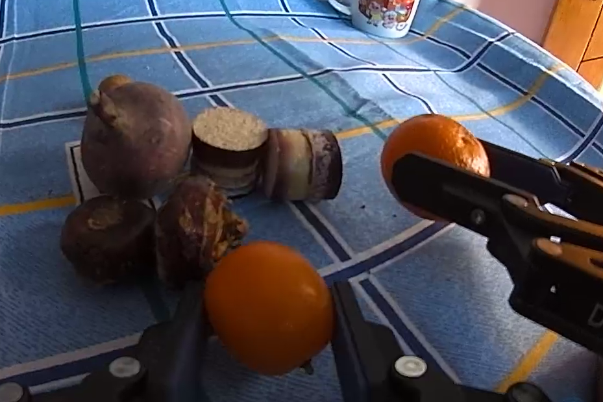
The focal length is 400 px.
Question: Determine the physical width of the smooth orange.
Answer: 3.3 cm.

